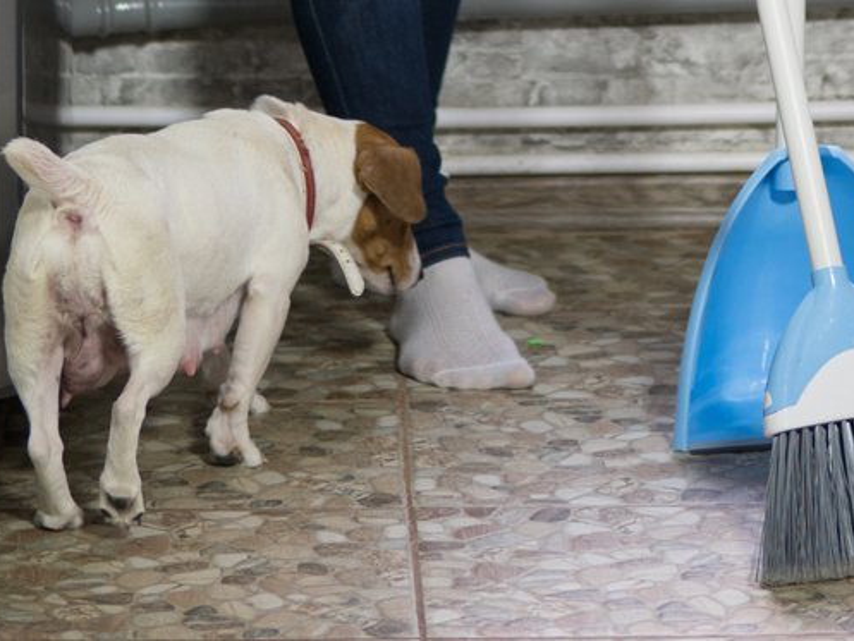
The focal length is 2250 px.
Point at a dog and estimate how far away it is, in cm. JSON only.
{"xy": [188, 268], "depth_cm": 179.1}
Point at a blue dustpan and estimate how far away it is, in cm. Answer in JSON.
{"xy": [775, 289], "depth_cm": 200.7}
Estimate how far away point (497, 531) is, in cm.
183.1
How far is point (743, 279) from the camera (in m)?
2.002
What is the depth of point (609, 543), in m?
1.811
